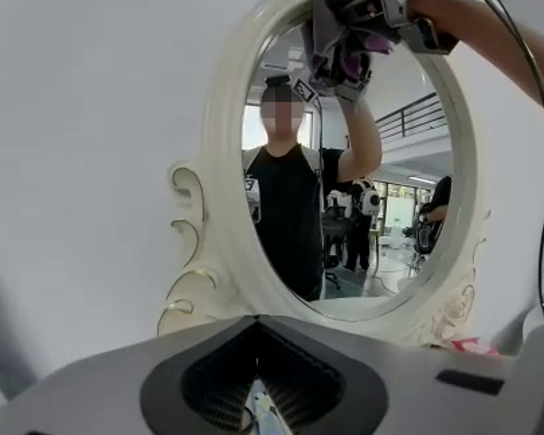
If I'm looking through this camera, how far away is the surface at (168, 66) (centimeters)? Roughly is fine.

20

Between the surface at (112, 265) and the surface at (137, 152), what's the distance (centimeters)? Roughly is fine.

15

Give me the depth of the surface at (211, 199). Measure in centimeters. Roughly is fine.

23

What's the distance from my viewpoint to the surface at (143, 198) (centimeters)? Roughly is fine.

21

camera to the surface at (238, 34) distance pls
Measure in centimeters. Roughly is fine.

21

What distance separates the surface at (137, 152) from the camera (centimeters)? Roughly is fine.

21

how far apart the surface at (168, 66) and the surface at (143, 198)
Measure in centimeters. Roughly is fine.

17

